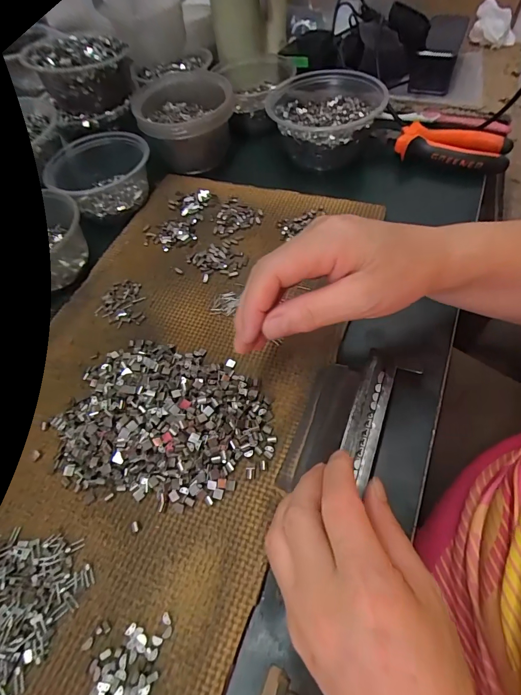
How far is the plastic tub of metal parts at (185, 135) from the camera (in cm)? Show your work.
Opposite edges: (182, 71), (182, 174)
Physical size ≈ 12.5 cm
Apparent size = 174 − 71 = 103 px
Focal length ≈ 380 px
Depth = focal length × physical size / apparent size = 380 × 12.5 / 103 = 46.1 cm
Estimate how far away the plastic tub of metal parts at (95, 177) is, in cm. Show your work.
Opposite edges: (42, 179), (148, 179)
Physical size ≈ 12.1 cm
Apparent size = 148 − 42 = 106 px
Depth = focal length × physical size / apparent size = 380 × 12.1 / 106 = 43.4 cm
